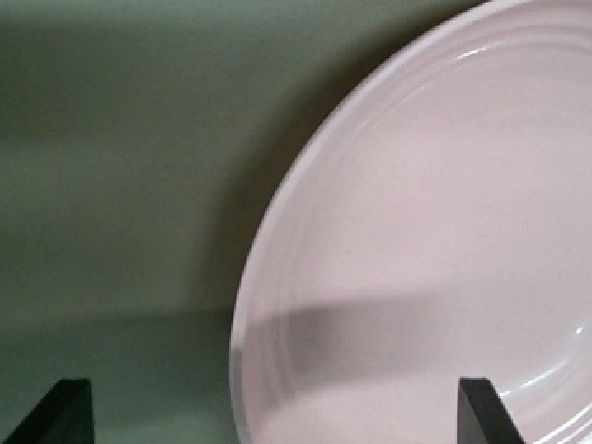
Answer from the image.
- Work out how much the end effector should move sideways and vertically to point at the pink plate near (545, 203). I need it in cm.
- right: 8.4 cm, up: 4.2 cm
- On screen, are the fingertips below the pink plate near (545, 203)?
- yes
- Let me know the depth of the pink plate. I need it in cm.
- approx. 20.7 cm
